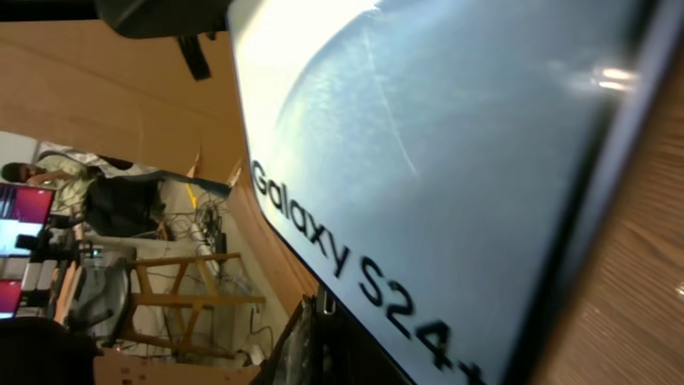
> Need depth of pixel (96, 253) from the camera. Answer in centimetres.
around 209 centimeters
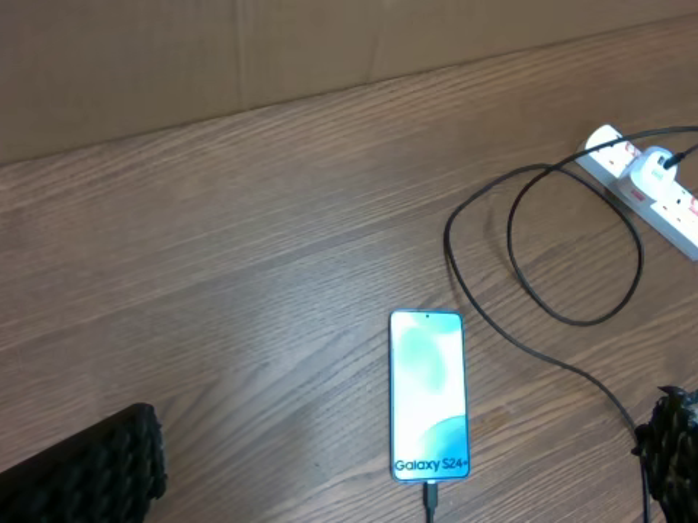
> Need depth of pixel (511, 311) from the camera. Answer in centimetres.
around 50 centimeters
